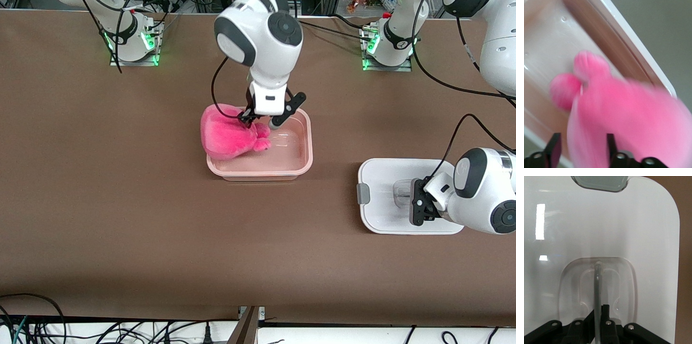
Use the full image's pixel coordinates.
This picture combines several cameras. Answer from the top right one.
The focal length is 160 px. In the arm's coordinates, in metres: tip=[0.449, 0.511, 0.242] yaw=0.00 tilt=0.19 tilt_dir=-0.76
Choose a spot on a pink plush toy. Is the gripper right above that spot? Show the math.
Pink plush toy: pixel (636, 121)
Where the gripper would land: (583, 133)
Gap right in the image ≈ 0.061 m
Gap up in the image ≈ 0.009 m
Image right, in the arm's axes = (cos(yaw), sin(yaw)) = (cos(0.00), sin(0.00)) = (1.000, 0.000)
Image up, in the arm's axes = (-sin(yaw), cos(yaw)) = (0.000, 1.000)
Move = gap right · image right + gap up · image up = 0.061 · (1.000, 0.000) + 0.009 · (0.000, 1.000) = (0.061, 0.009) m
New position = tip + move = (0.449, 0.511) + (0.061, 0.009) = (0.510, 0.520) m
Distance to move = √(0.061² + 0.009²) = 0.062 m
Lined up (within 0.02 m)? 0.062 ≥ 0.02, so no
